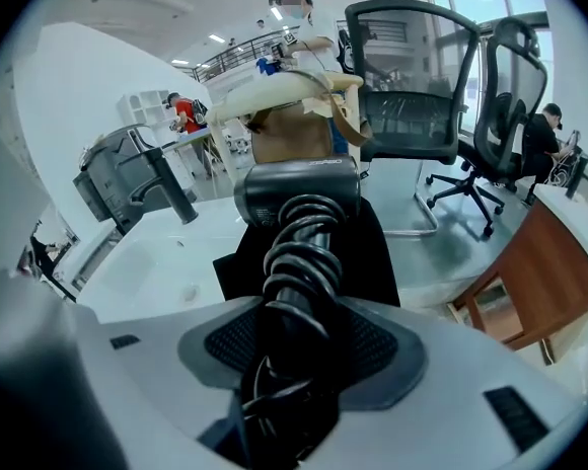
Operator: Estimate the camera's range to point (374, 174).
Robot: About 1.207 meters from the camera.
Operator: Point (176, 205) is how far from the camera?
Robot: I'd say 0.300 meters.
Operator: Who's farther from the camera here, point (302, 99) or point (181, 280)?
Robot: My answer is point (181, 280).
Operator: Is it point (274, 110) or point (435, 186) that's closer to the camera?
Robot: The nearer one is point (274, 110).
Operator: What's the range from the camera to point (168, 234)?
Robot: Its depth is about 0.336 meters.
